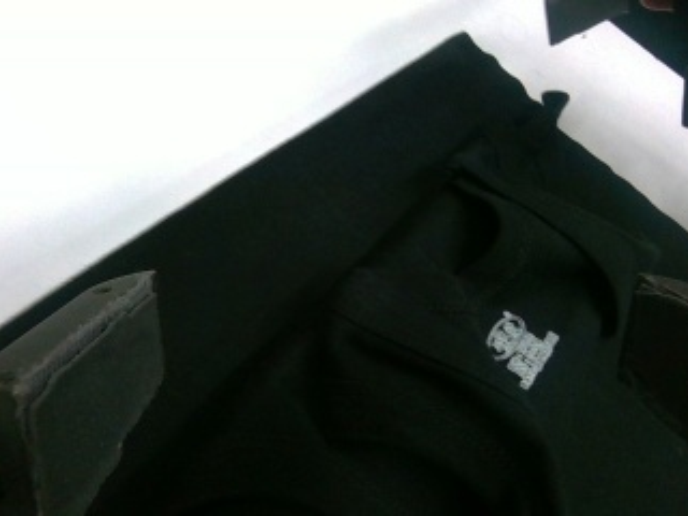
Input: What's the distance between the logo located at (523,349) and the black cloth located at (304,259)? (in cm) Round it. Return JSON.
Output: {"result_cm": 10}
Input: what depth is the black cloth located at (304,259) at
(in cm) Round it. Return JSON.
Output: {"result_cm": 18}
Input: In terms of distance from the camera, by what margin does pixel (517,99) exceed pixel (181,99)? (in cm) Round it. Return JSON.
Output: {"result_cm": 10}
